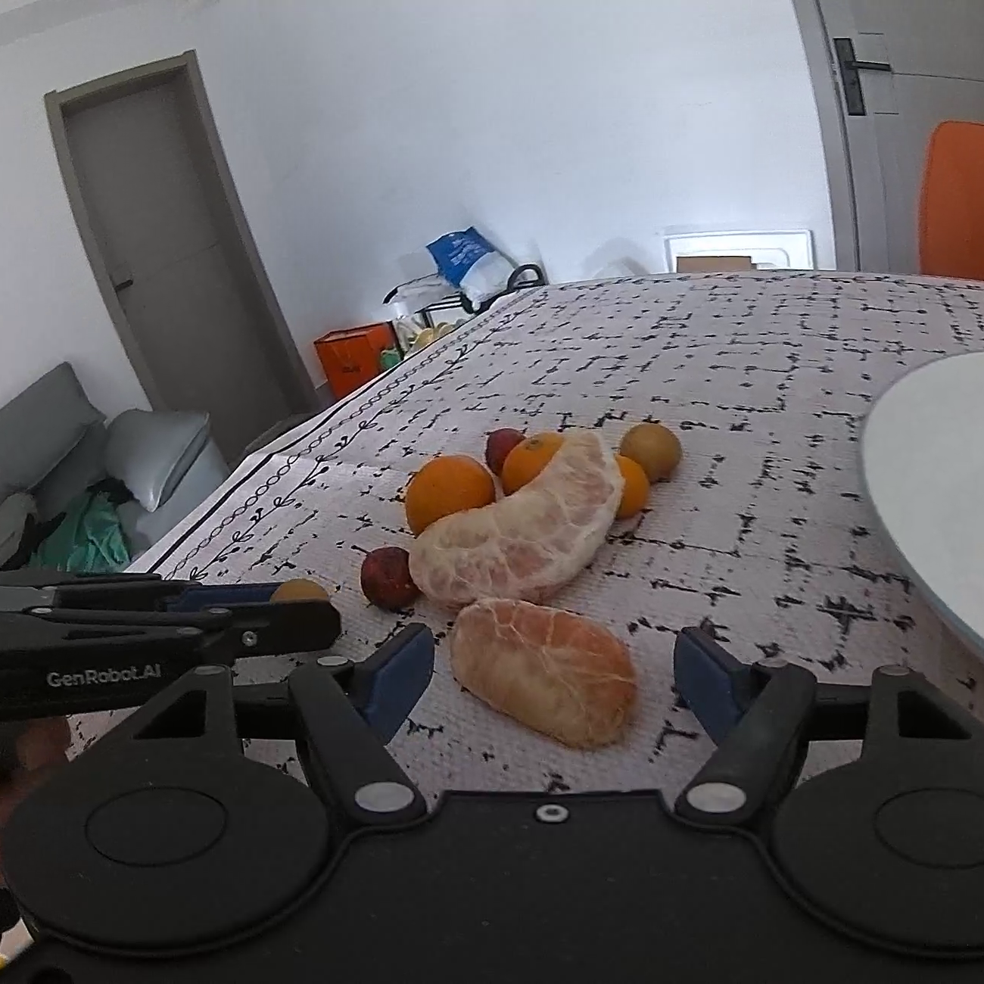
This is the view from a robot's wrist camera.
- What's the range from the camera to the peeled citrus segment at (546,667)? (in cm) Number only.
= 15.7
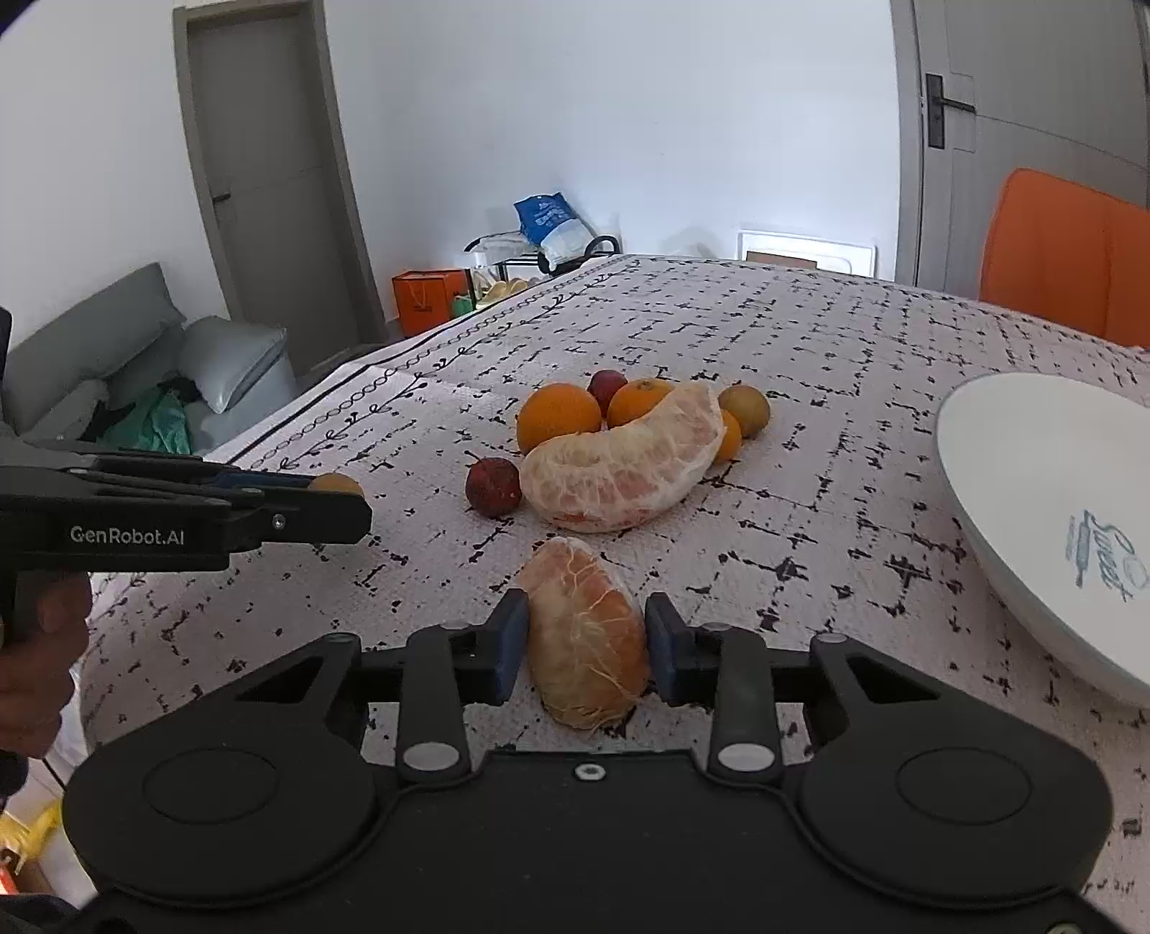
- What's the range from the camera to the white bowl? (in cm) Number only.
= 18.8
